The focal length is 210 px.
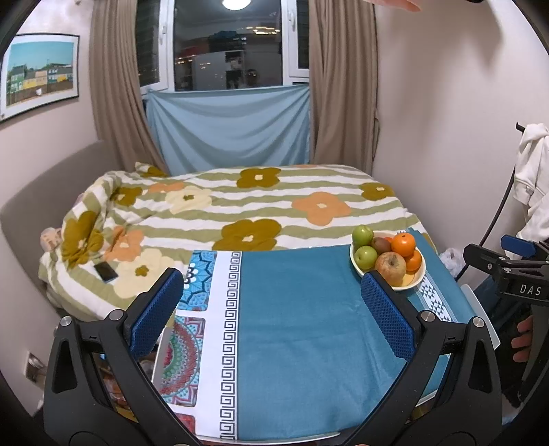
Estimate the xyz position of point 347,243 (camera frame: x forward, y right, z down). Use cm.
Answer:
(81.3, 30.0, 13.4)

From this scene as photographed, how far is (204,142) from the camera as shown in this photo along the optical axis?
1.555 meters

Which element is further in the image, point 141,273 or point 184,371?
point 141,273

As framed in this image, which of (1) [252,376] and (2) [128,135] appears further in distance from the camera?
(2) [128,135]

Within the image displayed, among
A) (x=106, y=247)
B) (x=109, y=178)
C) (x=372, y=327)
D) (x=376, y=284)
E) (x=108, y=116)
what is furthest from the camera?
(x=108, y=116)

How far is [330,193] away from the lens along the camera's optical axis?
1128 mm

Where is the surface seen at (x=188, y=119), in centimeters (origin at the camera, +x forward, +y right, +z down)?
(143.7, -65.6, -70.3)

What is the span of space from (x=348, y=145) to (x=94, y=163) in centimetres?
194.8

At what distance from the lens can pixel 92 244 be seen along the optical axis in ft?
2.254

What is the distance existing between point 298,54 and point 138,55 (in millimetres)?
1288

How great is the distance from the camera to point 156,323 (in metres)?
0.075

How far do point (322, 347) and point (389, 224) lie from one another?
74.1 cm

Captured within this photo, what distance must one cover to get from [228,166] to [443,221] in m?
1.575

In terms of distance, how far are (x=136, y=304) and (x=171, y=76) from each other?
1739mm

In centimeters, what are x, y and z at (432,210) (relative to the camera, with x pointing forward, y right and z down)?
(94.0, 89.2, 0.1)

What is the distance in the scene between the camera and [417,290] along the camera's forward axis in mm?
376

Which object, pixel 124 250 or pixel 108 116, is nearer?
pixel 124 250

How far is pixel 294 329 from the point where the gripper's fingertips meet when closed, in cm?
27.7

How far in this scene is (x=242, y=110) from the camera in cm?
147.7

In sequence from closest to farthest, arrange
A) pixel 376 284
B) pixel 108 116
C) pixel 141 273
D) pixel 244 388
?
pixel 376 284 → pixel 244 388 → pixel 141 273 → pixel 108 116

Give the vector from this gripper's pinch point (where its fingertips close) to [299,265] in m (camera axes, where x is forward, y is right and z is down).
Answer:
(0.349, 0.061, 0.093)

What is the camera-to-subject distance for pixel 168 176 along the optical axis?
1.603 m

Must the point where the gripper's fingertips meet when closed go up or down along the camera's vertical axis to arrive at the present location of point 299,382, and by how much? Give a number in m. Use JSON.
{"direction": "down", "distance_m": 0.236}

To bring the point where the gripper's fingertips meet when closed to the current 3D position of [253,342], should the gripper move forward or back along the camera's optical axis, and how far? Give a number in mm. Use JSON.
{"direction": "forward", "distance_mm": 184}

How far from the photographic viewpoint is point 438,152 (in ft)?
2.740

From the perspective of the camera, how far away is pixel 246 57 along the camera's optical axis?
1295 millimetres

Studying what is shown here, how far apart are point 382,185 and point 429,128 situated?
475mm
